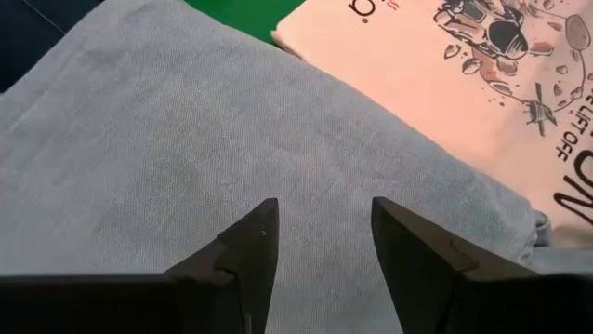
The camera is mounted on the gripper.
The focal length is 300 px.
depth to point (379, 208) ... 4.0 in
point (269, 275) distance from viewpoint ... 3.3 in
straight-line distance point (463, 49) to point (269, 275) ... 9.6 in
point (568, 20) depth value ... 10.3 in
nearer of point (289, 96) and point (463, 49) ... point (289, 96)
